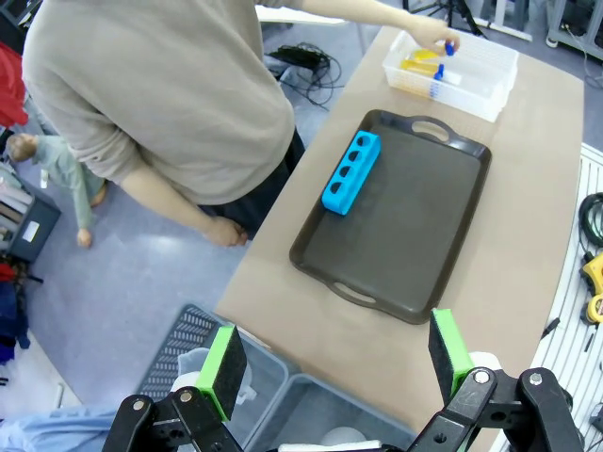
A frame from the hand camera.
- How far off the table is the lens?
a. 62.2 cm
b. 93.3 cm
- a
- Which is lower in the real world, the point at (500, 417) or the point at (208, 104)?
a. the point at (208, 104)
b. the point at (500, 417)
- a
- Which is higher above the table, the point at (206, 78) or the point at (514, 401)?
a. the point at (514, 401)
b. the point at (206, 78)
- a
